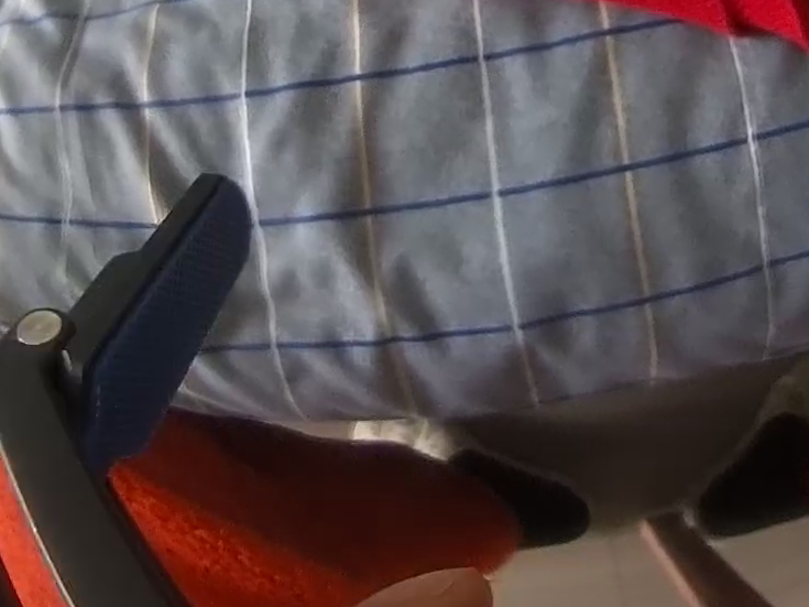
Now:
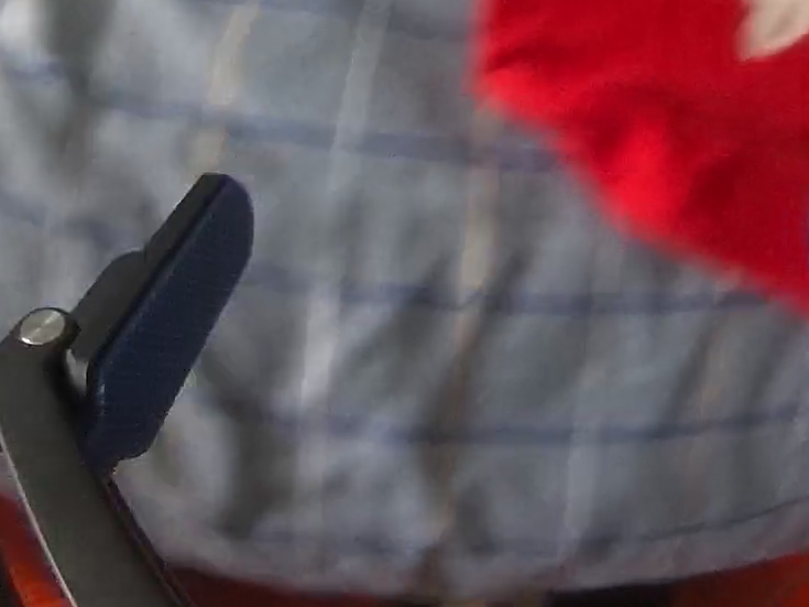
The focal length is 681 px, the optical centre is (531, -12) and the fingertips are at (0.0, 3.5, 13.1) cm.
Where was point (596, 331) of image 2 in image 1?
[484, 81]
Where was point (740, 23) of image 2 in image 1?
out of view
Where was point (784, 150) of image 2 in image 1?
out of view
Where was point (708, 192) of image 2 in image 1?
out of view
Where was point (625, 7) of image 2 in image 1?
out of view
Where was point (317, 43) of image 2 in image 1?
out of view
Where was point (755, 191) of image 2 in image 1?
out of view
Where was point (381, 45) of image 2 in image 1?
out of view
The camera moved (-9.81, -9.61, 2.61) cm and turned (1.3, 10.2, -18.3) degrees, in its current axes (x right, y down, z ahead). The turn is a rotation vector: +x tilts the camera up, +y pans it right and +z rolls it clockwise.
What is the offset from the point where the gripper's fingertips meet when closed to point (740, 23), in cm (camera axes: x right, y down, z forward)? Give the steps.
In image 1: out of view, so can't triangulate
Depth ~ 29.3 cm
Right of the camera ~ 9.3 cm
Down from the camera ~ 1.6 cm
From the fingertips = (right, down, depth) - fingertips = (9.3, 1.6, 29.3) - (0.0, 3.5, 13.1) = (9.3, -1.9, 16.2) cm
If I closed now, would that point be between the fingertips? no
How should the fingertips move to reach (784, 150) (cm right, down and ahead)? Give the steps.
In image 1: out of view, so can't triangulate
Depth ~ 24.0 cm
Right of the camera ~ 9.6 cm
Down from the camera ~ 6.1 cm
From the fingertips = (right, down, depth) - fingertips = (9.6, 6.1, 24.0) - (0.0, 3.5, 13.1) = (9.6, 2.6, 10.9) cm
If I closed now, would that point be between the fingertips? no
